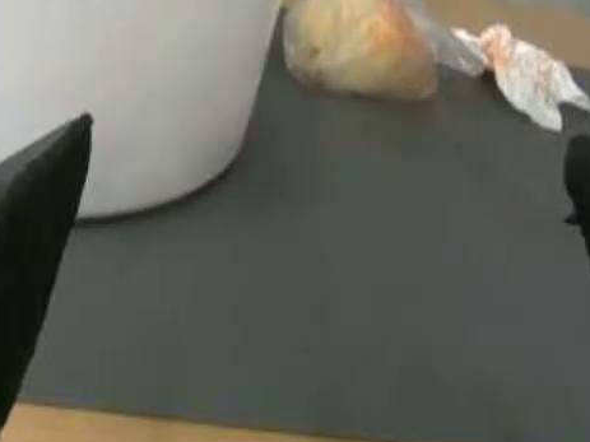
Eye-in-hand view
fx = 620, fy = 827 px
Tell me the distance from the viewpoint to the point at (112, 21). -> Seen from the camera, the point at (112, 21) lies at a depth of 19 centimetres.
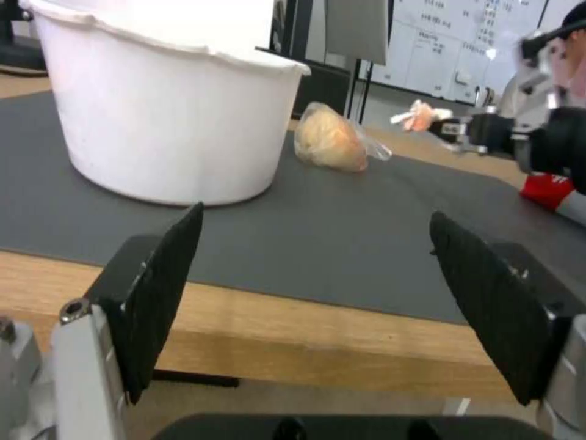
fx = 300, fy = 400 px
Tell me the distance from the viewpoint to the point at (489, 282). -> Seen from the camera, the point at (489, 282) lies at a depth of 9 centimetres.
